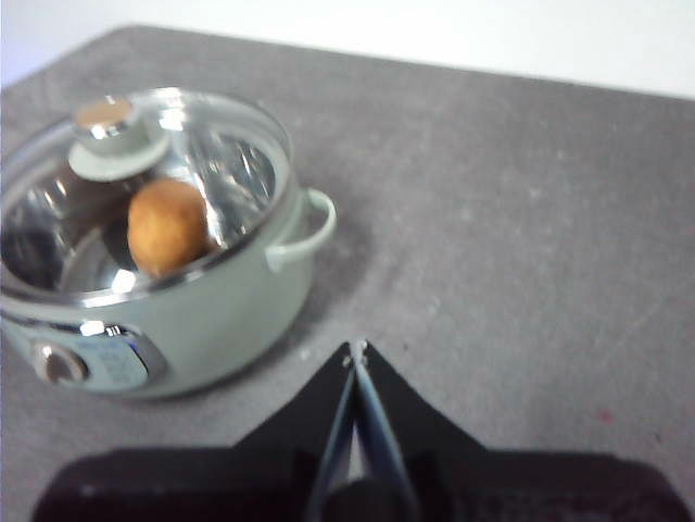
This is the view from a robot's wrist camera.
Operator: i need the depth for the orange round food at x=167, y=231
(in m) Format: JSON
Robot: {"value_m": 0.388}
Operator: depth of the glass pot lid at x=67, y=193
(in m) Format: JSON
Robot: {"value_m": 0.424}
